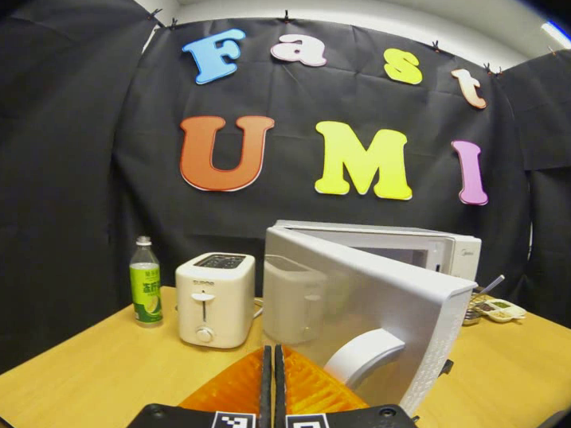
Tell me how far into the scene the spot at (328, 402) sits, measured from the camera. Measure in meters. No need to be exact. 0.07
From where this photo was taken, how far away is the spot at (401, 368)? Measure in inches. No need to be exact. 4
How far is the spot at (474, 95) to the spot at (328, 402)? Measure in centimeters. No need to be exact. 132
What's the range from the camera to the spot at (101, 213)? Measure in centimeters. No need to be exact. 64
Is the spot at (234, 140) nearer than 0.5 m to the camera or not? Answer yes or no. no
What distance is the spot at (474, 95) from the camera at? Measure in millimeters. 800
